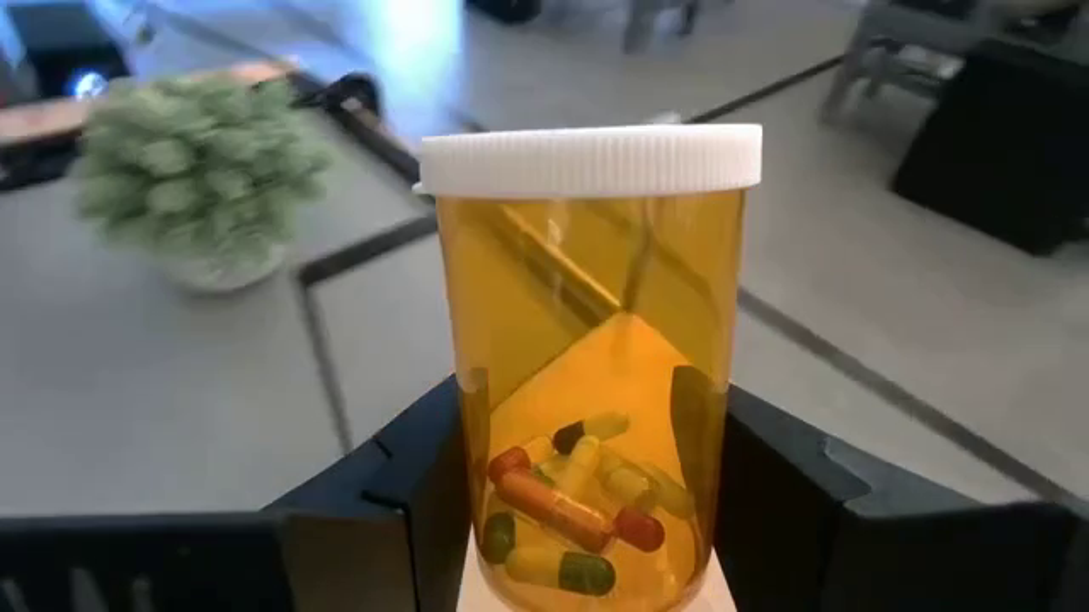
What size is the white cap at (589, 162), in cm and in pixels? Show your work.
Physical size ≈ 4.1 cm
Endpoints: (420, 169), (759, 155)
Size in pixels = sqrt((759 - 420)^2 + (169 - 155)^2) = 339 px
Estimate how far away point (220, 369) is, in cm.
36.0
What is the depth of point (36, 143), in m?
0.50
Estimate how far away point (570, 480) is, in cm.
7.1
